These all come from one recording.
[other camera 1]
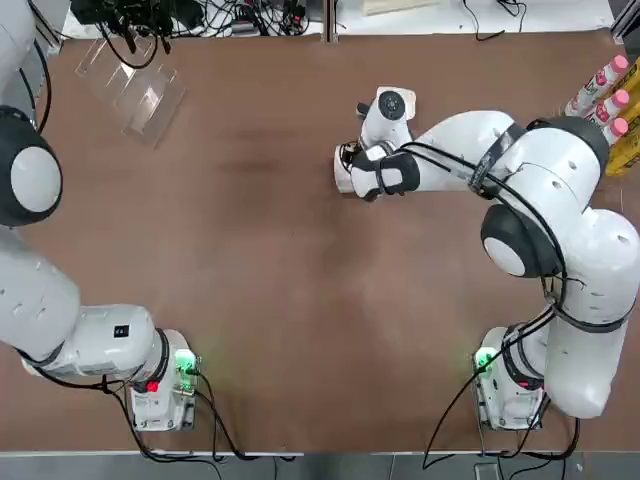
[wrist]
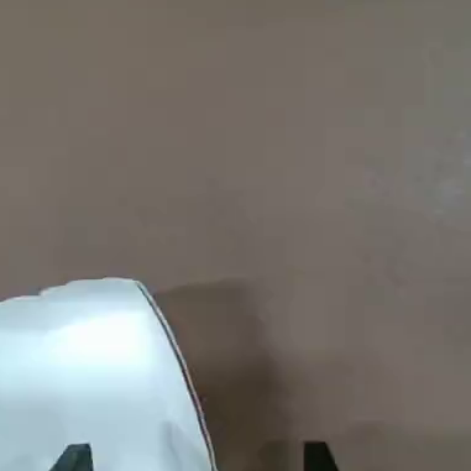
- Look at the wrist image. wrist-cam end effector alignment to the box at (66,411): left by 4.2cm, up by 1.7cm
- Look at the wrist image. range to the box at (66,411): 14.8cm
